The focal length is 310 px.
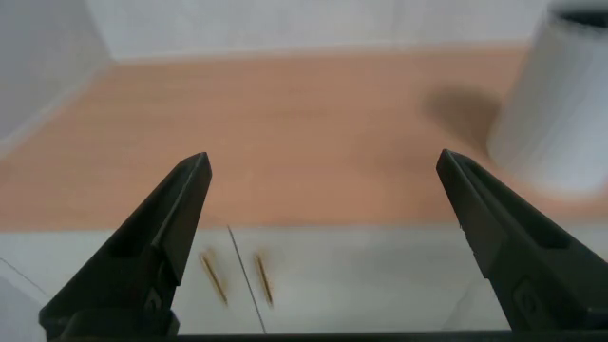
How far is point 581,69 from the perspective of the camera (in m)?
0.328

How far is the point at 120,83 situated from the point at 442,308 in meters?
0.894

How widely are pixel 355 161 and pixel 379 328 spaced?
0.439 m

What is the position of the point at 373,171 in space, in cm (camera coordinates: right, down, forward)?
(10.5, -0.4, 46.2)

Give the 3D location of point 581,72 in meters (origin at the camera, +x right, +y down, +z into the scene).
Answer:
(0.300, -0.109, 0.329)

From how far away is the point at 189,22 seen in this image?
0.808 meters

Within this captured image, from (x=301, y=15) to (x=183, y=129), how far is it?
1.497ft

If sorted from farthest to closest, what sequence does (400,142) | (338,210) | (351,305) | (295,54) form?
(295,54) → (351,305) → (400,142) → (338,210)

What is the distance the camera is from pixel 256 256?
0.471 m

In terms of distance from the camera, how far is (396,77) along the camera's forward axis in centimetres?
70.1

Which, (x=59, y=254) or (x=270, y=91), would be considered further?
(x=270, y=91)

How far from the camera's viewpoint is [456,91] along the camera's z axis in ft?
2.097

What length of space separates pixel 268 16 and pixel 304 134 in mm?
439

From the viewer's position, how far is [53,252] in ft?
1.515

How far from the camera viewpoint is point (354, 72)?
0.726m

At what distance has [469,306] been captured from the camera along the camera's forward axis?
648 millimetres

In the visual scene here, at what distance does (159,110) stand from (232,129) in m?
0.183

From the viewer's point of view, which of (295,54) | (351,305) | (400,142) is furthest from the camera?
(295,54)

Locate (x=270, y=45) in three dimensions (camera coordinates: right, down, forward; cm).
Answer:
(-9.0, -35.5, 85.4)

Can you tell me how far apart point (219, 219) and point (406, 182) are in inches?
10.31

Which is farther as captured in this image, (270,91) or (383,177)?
(270,91)

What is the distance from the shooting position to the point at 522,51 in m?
0.794
